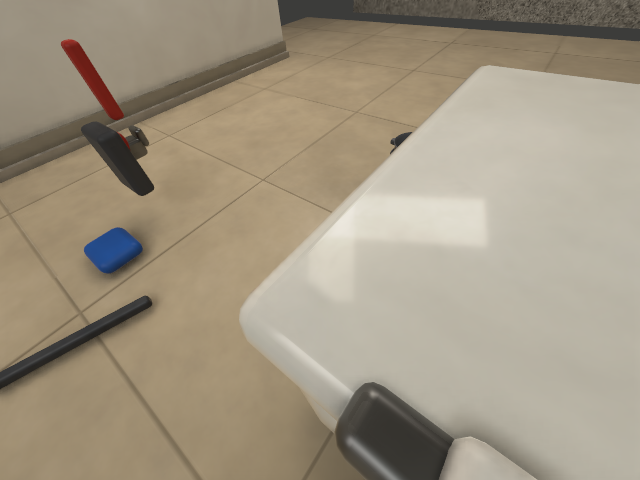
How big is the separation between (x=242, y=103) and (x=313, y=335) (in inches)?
56.24

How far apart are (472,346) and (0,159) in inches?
62.47

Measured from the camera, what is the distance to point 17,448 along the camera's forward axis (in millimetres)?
445

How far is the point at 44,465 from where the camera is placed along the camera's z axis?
428 millimetres

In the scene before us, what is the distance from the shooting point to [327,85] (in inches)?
55.92

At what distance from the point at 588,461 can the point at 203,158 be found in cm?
114.8

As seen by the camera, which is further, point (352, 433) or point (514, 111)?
point (514, 111)

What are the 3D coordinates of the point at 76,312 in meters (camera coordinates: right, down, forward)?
(-0.570, 0.170, 0.609)

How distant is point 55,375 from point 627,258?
0.890 metres

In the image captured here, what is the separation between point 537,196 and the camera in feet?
0.952

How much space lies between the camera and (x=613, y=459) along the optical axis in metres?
0.149

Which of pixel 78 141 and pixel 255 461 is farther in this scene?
pixel 78 141

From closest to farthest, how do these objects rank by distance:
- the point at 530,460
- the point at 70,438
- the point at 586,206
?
the point at 530,460 → the point at 586,206 → the point at 70,438

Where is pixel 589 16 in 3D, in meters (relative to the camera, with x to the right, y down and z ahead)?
(1.858, -1.541, 1.792)

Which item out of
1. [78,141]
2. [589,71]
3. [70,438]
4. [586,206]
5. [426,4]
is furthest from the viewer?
[426,4]

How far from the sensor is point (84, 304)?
24.48 inches

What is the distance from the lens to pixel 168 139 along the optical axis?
1136 millimetres

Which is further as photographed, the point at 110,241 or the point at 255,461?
the point at 110,241

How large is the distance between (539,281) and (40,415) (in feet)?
2.612

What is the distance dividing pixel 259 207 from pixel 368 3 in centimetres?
287.6

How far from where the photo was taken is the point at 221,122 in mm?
1210

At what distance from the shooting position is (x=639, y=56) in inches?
54.95

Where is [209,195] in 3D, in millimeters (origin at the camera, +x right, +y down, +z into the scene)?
(-366, -148, 862)
